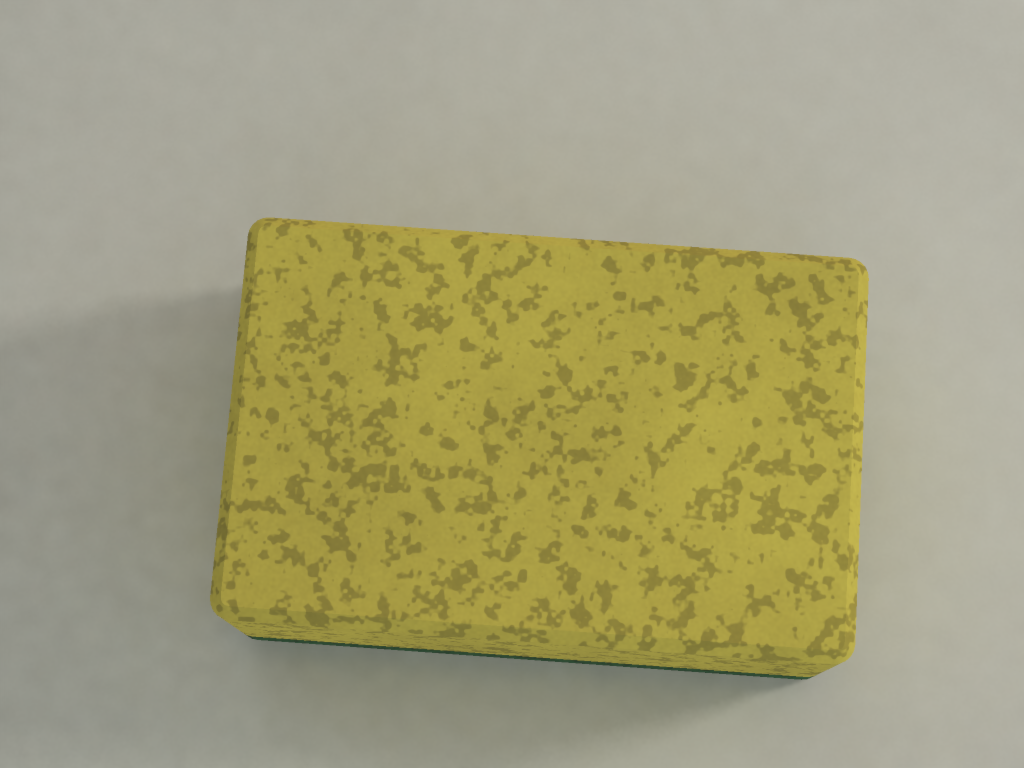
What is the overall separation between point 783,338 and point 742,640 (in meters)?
0.05

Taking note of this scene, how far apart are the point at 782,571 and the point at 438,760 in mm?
75

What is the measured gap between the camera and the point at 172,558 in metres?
0.36

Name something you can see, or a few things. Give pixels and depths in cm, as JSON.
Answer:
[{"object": "sponge", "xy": [545, 449], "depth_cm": 32.7}]

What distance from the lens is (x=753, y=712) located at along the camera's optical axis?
358mm

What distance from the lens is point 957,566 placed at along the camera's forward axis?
36.3 cm

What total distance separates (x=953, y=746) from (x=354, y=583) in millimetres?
113

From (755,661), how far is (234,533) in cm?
8.7

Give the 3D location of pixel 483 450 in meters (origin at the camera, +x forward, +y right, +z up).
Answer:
(0.327, -0.005, -0.011)

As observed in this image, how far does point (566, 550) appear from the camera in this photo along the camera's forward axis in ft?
1.06

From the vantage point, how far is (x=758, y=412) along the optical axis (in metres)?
0.33

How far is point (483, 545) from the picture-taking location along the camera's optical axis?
0.32 m

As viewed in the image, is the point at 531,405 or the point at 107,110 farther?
the point at 107,110

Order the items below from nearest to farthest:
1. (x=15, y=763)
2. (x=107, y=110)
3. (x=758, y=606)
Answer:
(x=758, y=606), (x=15, y=763), (x=107, y=110)

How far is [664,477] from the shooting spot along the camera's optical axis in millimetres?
326

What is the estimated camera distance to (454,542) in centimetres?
32.4

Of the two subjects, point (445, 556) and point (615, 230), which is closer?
point (445, 556)

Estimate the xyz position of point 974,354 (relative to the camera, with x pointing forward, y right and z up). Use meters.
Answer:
(0.372, 0.085, 0.005)
